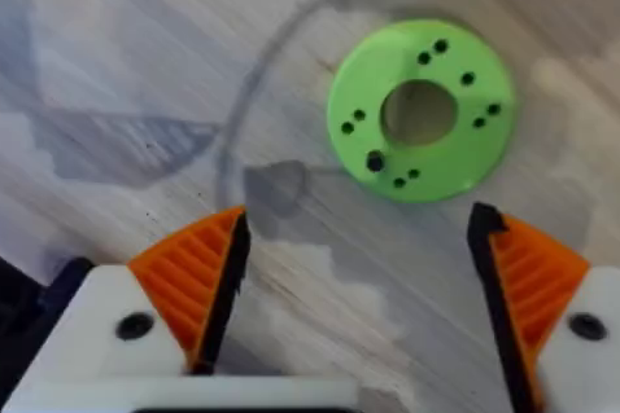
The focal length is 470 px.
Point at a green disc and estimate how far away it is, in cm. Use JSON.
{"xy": [419, 51], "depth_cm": 21.0}
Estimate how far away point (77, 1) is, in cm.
23.7
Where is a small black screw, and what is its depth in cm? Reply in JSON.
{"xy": [586, 325], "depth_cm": 14.6}
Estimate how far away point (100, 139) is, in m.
0.266
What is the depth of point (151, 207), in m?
0.280
